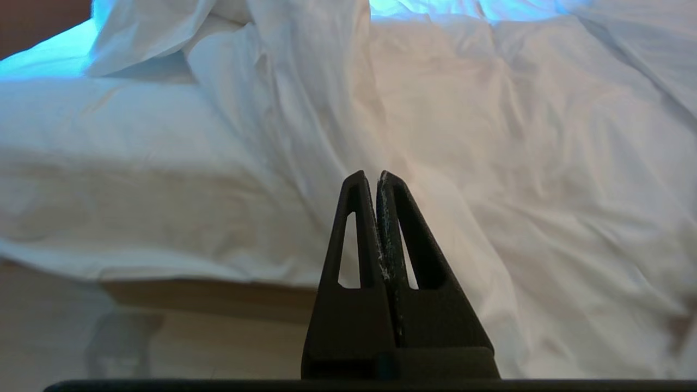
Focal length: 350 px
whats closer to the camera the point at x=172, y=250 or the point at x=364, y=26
the point at x=364, y=26
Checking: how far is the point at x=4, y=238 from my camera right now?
roughly 663 millimeters
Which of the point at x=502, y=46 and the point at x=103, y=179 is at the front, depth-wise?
the point at x=103, y=179
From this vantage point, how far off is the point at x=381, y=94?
roughly 490 millimeters
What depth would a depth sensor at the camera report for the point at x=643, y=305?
roughly 405 millimeters
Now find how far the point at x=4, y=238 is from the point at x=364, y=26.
roughly 783 millimeters
